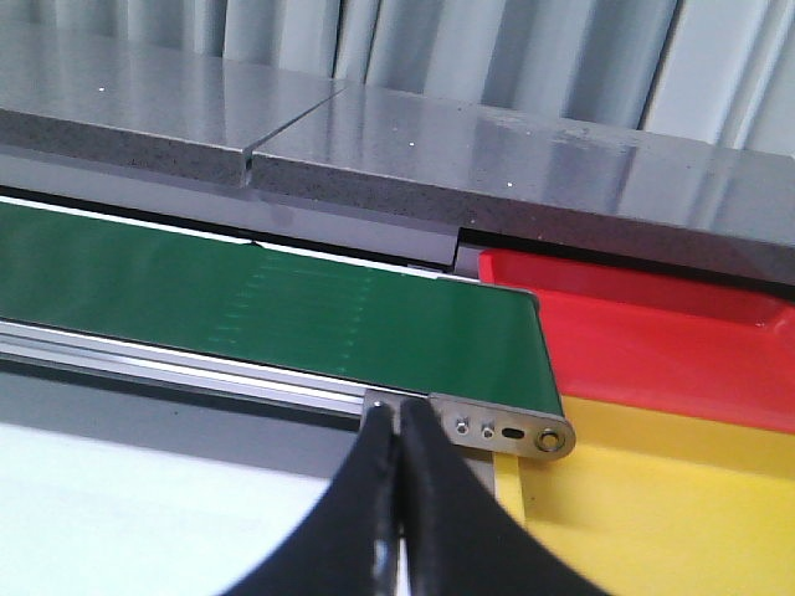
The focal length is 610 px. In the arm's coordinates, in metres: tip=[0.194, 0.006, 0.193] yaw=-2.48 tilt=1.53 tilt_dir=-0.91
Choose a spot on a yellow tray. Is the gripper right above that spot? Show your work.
Yellow tray: at (666, 503)
Spot straight below the gripper: below the image
Gap right in the image ~ 0.171 m
Gap up in the image ~ 0.194 m
Image right, in the arm's axes = (cos(yaw), sin(yaw)) = (cos(-2.48), sin(-2.48)) = (-0.789, -0.614)
Image up, in the arm's axes = (-sin(yaw), cos(yaw)) = (0.614, -0.789)
Move = gap right * image right + gap up * image up = 0.171 * (-0.789, -0.614) + 0.194 * (0.614, -0.789) = (-0.016, -0.258) m
Goal = tip + move = (0.194, 0.006) + (-0.016, -0.258) = (0.178, -0.252) m
Distance to move = sqrt((-0.016)**2 + (-0.258)**2) = 0.258 m
Lined up (within 0.02 m)? 0.258 >= 0.02, so no
